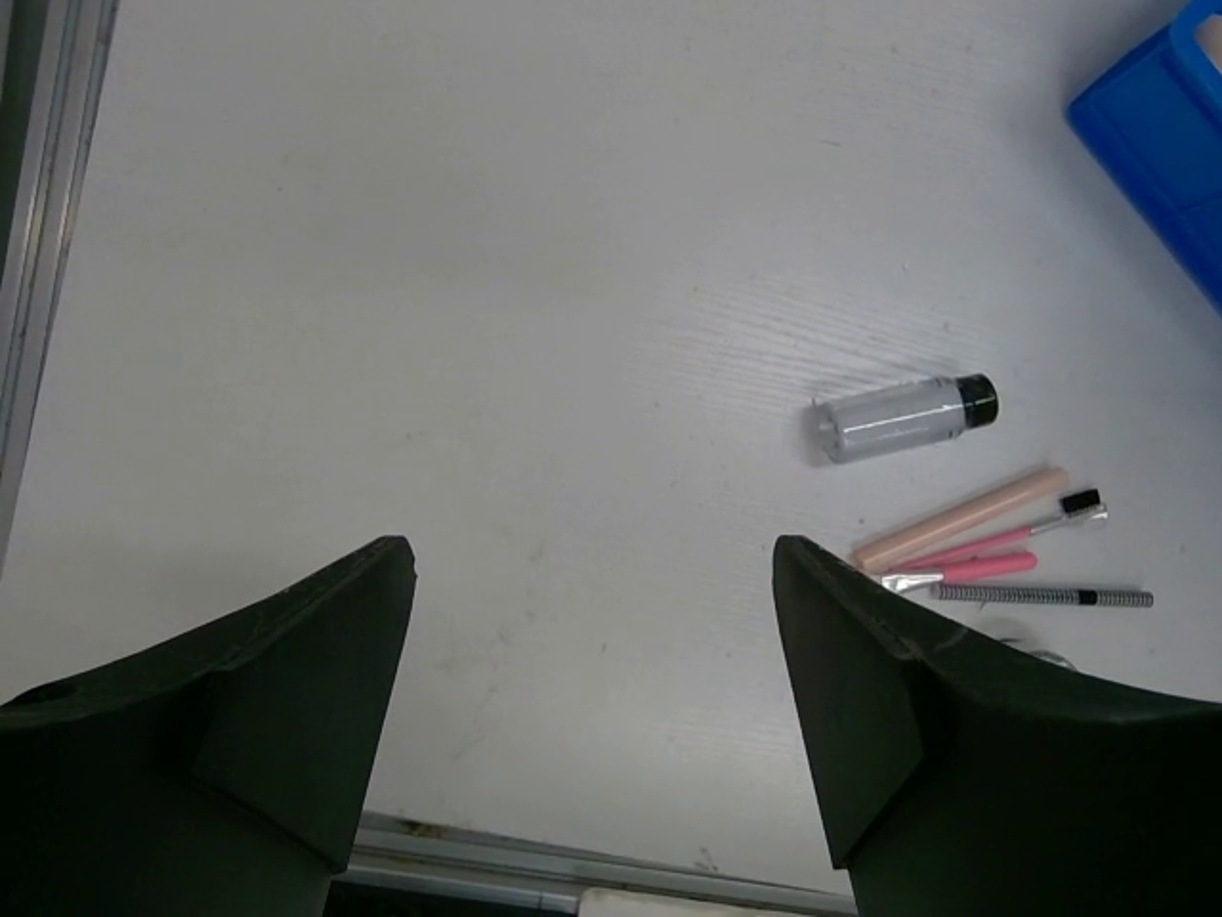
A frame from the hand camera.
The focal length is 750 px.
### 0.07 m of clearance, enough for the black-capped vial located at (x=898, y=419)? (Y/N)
Y

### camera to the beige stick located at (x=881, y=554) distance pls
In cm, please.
42.3

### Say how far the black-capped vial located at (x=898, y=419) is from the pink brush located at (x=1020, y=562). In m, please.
0.120

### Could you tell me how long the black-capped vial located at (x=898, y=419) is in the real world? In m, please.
0.096

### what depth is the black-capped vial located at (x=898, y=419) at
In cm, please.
39.6

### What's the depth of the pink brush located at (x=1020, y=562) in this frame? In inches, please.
16.8

